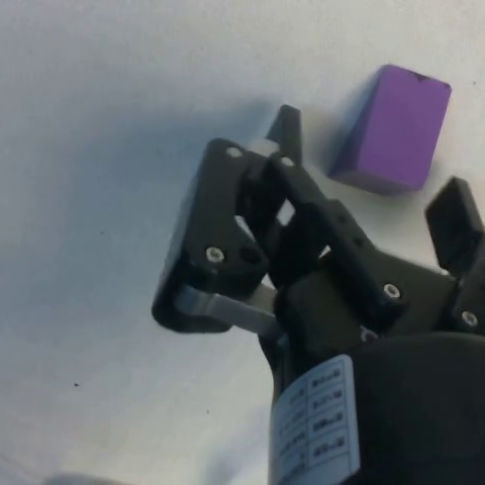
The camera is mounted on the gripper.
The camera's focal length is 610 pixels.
what length is the block
Measure in cm. Number only. 5.4
Measure the width of the block from the image. Measure in cm. Number only. 3.3
Depth estimate for the block, please. Measure in cm. Number only. 23.6
